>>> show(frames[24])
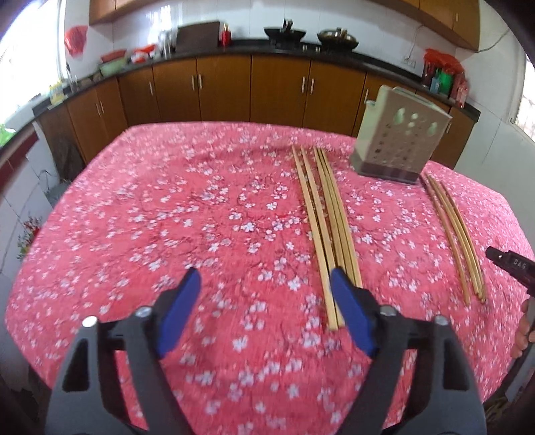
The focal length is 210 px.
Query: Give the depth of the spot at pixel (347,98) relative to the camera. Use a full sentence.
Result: In camera coordinates, the spot at pixel (347,98) has a depth of 114.7 cm.
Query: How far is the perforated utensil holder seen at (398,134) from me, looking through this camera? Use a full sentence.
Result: The perforated utensil holder seen at (398,134) sits 22.8 cm from the camera.
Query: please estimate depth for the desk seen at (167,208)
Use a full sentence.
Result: Along the camera's viewing axis, the desk seen at (167,208) is 22.0 cm out.
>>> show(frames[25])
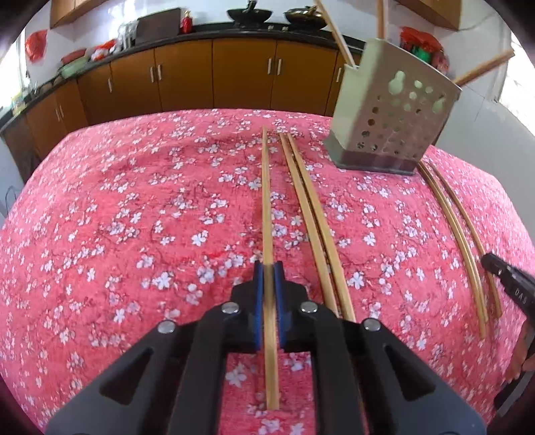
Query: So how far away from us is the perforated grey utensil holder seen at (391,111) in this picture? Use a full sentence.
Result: The perforated grey utensil holder seen at (391,111) sits 15.0 cm from the camera.
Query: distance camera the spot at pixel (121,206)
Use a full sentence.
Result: The camera's distance to the spot at pixel (121,206) comes out to 14.8 cm.
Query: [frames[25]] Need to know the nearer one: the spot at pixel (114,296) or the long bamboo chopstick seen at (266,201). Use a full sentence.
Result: When the spot at pixel (114,296) and the long bamboo chopstick seen at (266,201) are compared by distance to the camera, the closer is the spot at pixel (114,296).
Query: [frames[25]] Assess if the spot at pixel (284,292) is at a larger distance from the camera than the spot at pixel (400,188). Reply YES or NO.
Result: NO
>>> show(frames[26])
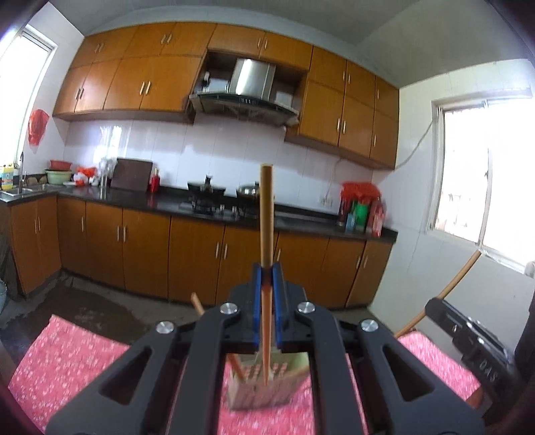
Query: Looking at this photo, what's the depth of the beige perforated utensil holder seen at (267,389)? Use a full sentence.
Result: The beige perforated utensil holder seen at (267,389) has a depth from the camera of 25.5 cm.
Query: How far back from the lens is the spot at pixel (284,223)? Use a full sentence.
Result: From the viewpoint of this photo, the spot at pixel (284,223) is 158.7 cm away.
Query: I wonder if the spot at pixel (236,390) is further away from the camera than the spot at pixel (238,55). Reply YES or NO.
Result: NO
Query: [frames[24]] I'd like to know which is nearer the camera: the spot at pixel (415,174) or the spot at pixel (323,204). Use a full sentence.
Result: Between the spot at pixel (415,174) and the spot at pixel (323,204), the lens is nearest to the spot at pixel (323,204).
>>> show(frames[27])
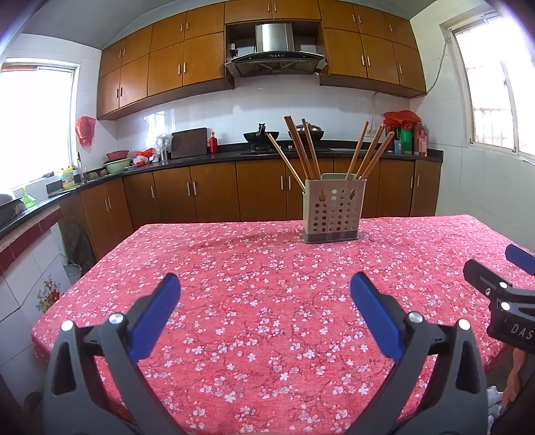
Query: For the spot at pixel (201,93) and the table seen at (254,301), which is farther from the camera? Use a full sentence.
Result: When the spot at pixel (201,93) and the table seen at (254,301) are compared by camera distance, the farther is the spot at pixel (201,93).
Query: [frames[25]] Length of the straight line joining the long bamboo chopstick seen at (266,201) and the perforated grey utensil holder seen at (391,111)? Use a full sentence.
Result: A straight line from the long bamboo chopstick seen at (266,201) to the perforated grey utensil holder seen at (391,111) would be 15.0 cm long.
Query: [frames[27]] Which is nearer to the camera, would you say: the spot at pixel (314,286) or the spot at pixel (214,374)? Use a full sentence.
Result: The nearer to the camera, of the spot at pixel (314,286) and the spot at pixel (214,374), is the spot at pixel (214,374).
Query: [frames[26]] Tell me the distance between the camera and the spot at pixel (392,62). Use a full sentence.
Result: Along the camera's viewing axis, the spot at pixel (392,62) is 126.7 cm out.
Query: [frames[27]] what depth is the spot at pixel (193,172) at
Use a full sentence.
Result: The spot at pixel (193,172) has a depth from the camera of 156.0 cm.
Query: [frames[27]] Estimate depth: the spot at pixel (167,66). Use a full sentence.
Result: Along the camera's viewing axis, the spot at pixel (167,66) is 139.7 cm out.
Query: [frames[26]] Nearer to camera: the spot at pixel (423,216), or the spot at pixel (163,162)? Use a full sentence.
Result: The nearer to the camera, of the spot at pixel (423,216) and the spot at pixel (163,162), is the spot at pixel (423,216).
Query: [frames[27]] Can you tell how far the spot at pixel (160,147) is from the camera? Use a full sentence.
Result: The camera's distance to the spot at pixel (160,147) comes out to 194.1 cm.
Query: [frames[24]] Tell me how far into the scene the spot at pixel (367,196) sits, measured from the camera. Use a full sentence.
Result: The estimated depth of the spot at pixel (367,196) from the camera is 25.2 cm.
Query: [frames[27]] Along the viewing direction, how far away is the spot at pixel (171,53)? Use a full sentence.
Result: The depth of the spot at pixel (171,53) is 134.1 cm.
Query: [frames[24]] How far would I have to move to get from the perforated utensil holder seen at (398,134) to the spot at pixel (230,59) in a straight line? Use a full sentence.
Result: The perforated utensil holder seen at (398,134) and the spot at pixel (230,59) are 128.5 cm apart.
